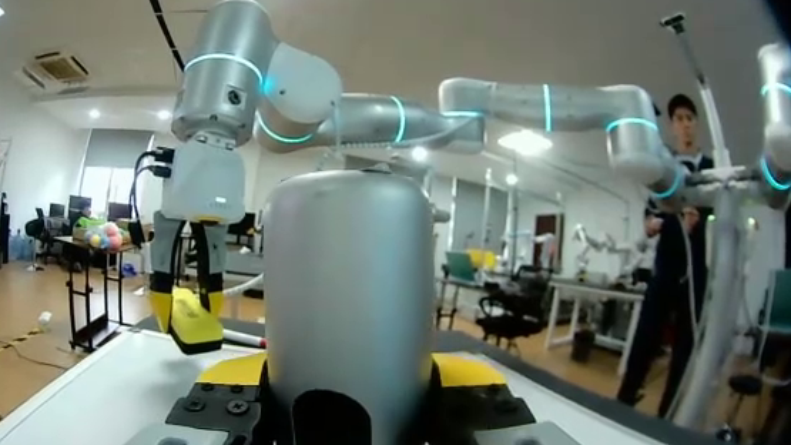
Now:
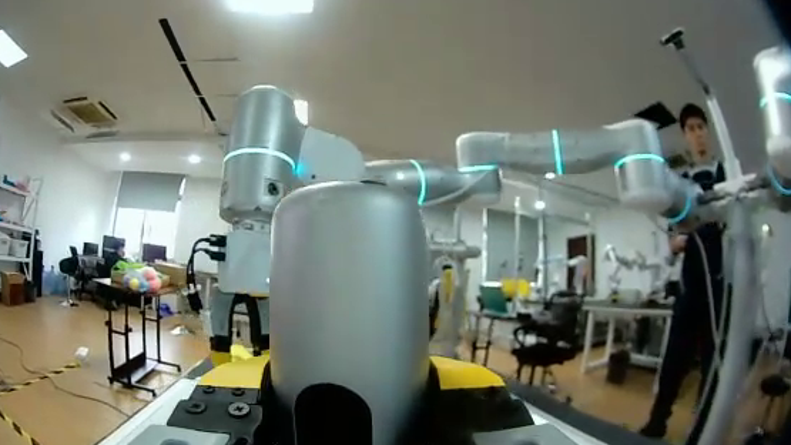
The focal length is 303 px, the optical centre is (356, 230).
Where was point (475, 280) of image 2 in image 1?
[442, 246]
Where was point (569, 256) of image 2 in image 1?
[537, 232]
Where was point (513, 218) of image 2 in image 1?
[483, 190]
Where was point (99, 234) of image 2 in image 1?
[65, 195]
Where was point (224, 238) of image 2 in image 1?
[172, 152]
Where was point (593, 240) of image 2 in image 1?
[562, 219]
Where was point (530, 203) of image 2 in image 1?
[502, 176]
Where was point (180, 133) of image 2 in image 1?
[151, 88]
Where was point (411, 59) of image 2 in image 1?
[393, 20]
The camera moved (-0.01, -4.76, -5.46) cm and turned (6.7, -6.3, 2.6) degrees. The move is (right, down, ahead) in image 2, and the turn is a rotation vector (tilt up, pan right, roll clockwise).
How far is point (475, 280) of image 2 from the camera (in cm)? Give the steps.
In image 1: (442, 246)
Lens distortion: too large to triangulate
Depth by eye ≈ 516.9 cm
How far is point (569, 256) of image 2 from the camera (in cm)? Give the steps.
In image 1: (537, 232)
Lens distortion: too large to triangulate
Depth by eye ≈ 482.6 cm
